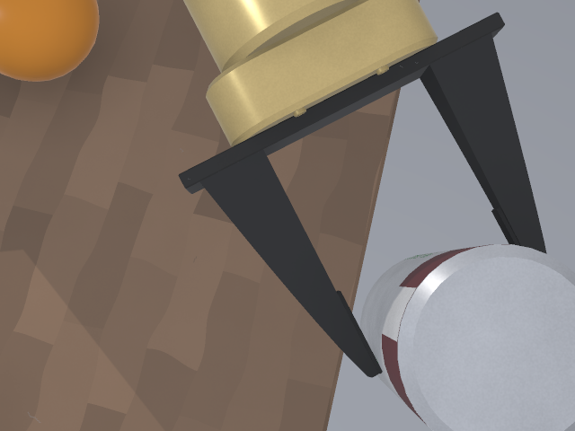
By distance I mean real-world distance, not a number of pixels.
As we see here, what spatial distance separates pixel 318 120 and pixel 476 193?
1003 mm

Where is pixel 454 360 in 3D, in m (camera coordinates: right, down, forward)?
(0.051, 0.044, 0.258)

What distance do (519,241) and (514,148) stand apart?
0.035 meters

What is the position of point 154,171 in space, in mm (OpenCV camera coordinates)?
(-71, -24, 452)

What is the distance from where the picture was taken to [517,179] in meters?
0.318

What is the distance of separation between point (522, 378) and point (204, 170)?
13.2 cm

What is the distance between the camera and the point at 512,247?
0.865 ft

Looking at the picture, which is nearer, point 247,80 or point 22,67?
point 247,80

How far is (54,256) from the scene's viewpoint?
432 millimetres

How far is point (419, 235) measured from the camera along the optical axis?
124.8 cm

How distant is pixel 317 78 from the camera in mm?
303

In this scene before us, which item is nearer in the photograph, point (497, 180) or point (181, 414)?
point (497, 180)

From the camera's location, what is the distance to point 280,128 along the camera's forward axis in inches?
12.28

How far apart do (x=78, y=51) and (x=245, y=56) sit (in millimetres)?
169

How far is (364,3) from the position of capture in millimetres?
306

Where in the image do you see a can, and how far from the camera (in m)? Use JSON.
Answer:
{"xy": [478, 338], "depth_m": 0.258}

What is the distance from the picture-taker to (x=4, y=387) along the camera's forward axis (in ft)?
1.327
